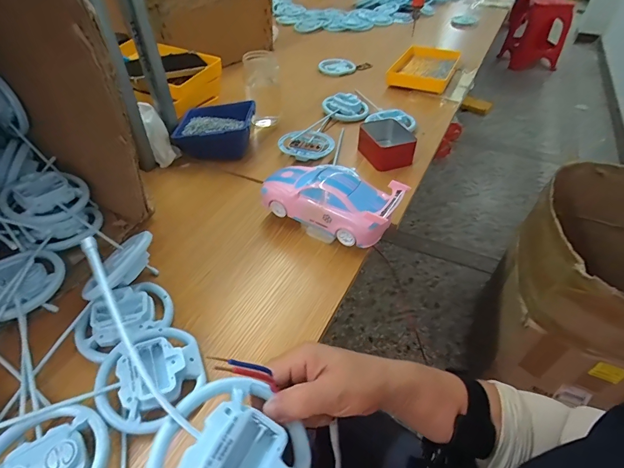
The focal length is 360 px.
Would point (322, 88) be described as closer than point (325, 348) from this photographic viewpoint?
No

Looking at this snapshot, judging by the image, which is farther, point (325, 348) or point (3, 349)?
point (3, 349)

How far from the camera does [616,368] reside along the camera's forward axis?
783 mm

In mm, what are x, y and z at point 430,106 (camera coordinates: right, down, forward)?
(260, -281, 802)

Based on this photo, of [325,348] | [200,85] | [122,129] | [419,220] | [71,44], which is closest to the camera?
[325,348]

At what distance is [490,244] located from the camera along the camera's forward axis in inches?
59.38

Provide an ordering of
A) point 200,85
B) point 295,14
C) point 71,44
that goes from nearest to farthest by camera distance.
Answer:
1. point 71,44
2. point 200,85
3. point 295,14

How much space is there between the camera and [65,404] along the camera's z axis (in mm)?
341

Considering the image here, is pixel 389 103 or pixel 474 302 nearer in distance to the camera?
pixel 389 103

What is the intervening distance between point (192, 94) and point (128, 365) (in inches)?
21.79

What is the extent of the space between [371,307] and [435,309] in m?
0.23

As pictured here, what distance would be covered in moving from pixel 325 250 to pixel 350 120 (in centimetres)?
34.4

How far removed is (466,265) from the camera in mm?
1440

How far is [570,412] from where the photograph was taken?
0.34 metres

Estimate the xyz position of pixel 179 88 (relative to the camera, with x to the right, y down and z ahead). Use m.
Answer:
(-0.253, -0.277, 0.695)

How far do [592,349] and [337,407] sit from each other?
31.15 inches

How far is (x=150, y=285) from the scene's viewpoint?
461 mm

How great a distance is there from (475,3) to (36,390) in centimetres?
119.2

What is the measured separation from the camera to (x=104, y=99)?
17.27 inches

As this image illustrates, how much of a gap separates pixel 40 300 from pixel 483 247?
58.40 inches

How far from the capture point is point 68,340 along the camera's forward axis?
412mm

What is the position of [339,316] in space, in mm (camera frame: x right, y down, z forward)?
(97, 289, 1275)

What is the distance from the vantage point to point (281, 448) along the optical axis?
238mm
